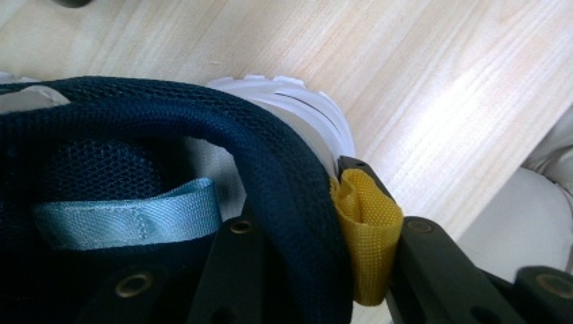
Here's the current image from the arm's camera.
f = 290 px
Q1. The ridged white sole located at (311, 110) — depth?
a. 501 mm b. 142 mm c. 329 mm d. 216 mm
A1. b

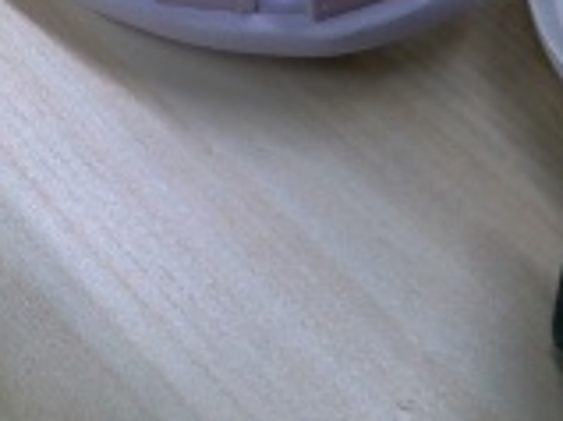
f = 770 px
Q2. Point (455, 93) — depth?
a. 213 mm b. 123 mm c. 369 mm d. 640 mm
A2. b

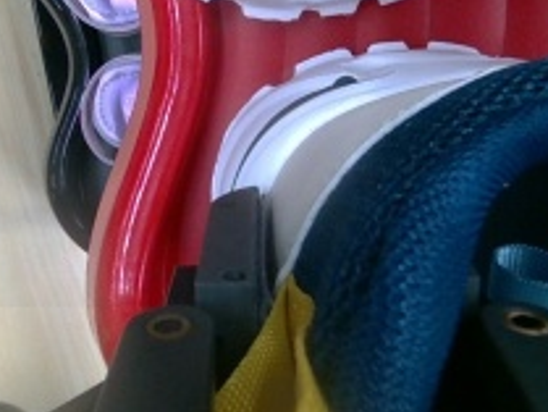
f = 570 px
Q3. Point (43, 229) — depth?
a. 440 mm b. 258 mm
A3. a

